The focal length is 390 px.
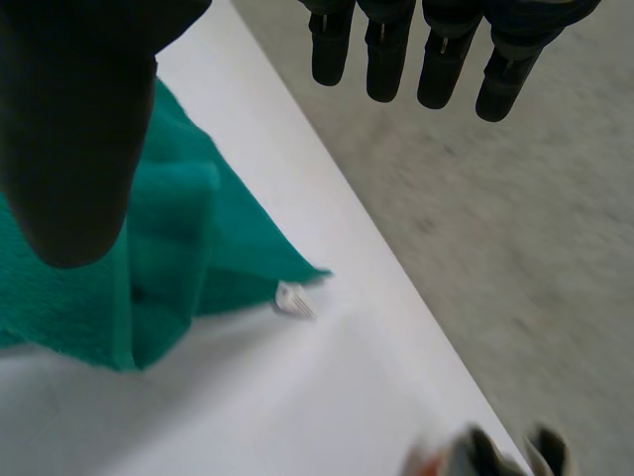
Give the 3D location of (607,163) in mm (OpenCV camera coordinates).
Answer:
(388, -94, 510)

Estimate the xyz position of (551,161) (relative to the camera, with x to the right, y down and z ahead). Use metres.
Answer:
(0.332, -0.103, 0.541)

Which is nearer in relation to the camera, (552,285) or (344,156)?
(552,285)

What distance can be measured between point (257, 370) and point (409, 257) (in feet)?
1.38

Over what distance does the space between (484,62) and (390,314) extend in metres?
0.40

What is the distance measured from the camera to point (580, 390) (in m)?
0.55

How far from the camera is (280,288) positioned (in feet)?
1.21

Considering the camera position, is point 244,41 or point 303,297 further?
point 244,41

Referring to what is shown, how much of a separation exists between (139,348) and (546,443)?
284mm

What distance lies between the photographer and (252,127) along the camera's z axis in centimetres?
52.3

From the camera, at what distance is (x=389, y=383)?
420 millimetres

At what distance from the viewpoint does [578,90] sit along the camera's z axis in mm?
519

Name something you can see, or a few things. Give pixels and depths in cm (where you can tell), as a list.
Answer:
- towel [150,249]
- small white tag [294,300]: 37.5 cm

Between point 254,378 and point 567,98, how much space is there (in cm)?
54.2

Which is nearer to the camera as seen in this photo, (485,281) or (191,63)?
(191,63)

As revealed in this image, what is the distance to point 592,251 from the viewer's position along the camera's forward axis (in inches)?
20.68

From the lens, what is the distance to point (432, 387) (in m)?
0.49

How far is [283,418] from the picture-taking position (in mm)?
286
